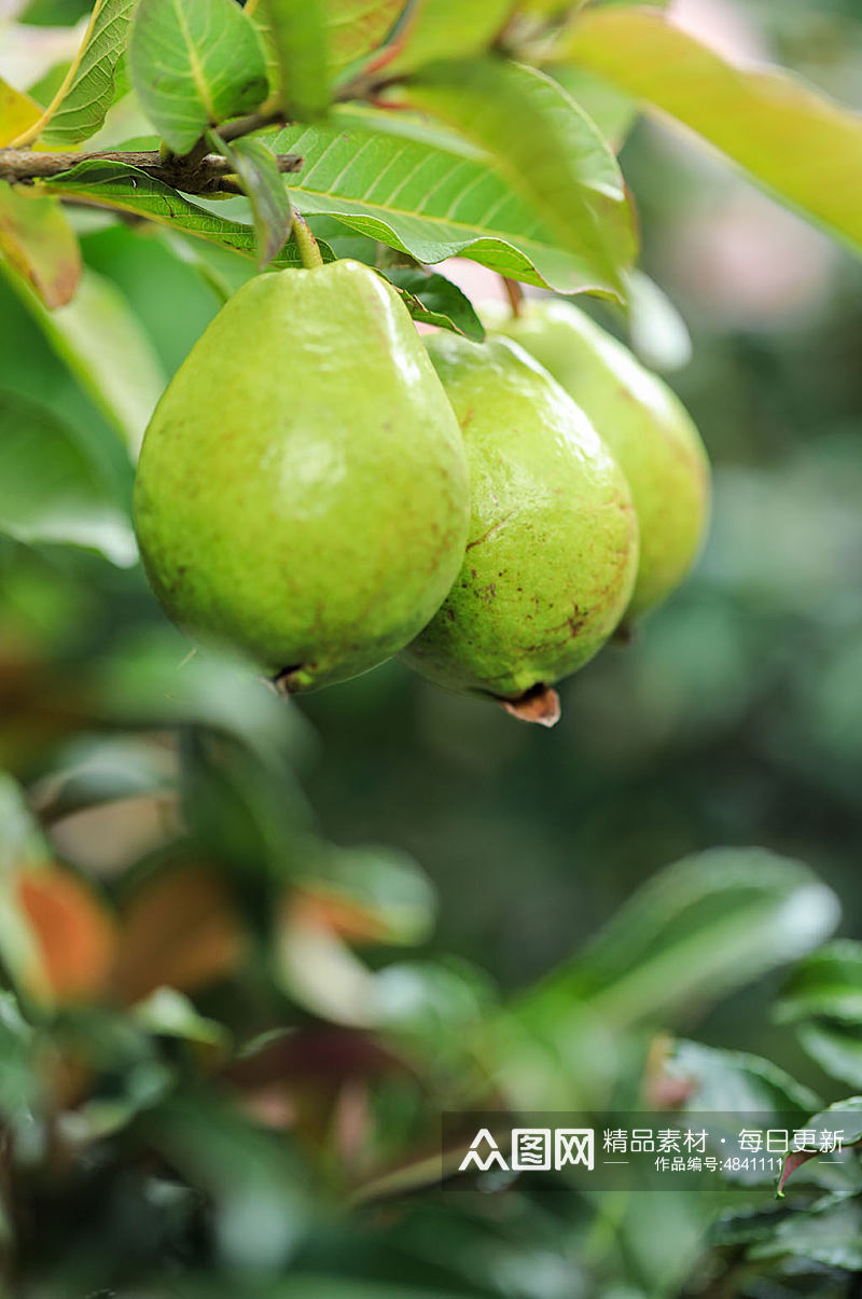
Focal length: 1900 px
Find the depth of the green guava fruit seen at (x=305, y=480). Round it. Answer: around 39 centimeters
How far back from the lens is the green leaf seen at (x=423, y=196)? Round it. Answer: around 43 centimeters
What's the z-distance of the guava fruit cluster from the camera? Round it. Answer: around 39 centimeters
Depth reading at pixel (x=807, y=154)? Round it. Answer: around 41 centimeters
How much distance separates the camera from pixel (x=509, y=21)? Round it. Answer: around 40 centimeters
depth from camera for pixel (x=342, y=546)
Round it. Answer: around 39 centimeters
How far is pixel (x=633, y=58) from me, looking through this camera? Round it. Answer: around 40 centimeters
